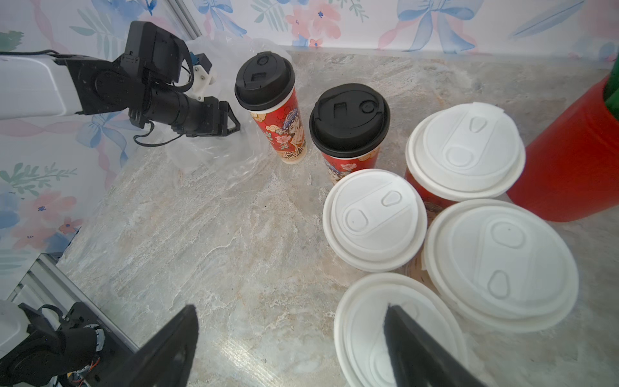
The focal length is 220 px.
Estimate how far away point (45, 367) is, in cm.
31.4
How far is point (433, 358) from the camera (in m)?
0.064
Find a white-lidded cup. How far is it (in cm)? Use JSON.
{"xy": [499, 262], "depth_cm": 15.1}
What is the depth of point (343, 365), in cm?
16.0
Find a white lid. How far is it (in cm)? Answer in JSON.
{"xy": [375, 218], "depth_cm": 18.6}
